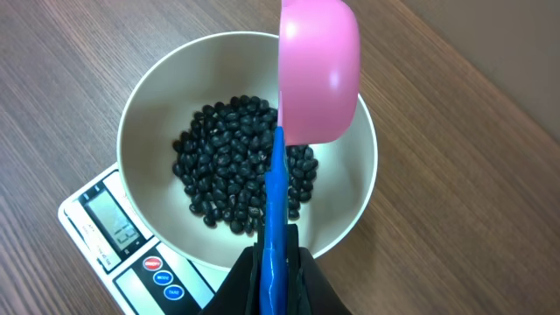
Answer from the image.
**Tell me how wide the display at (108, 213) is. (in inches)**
~0.7 inches

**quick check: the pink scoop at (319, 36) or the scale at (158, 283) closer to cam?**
The pink scoop

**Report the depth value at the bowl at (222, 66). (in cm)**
~22.7 centimetres

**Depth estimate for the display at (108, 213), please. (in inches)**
~9.2 inches

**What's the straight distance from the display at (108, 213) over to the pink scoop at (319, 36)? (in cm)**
~22.0 centimetres

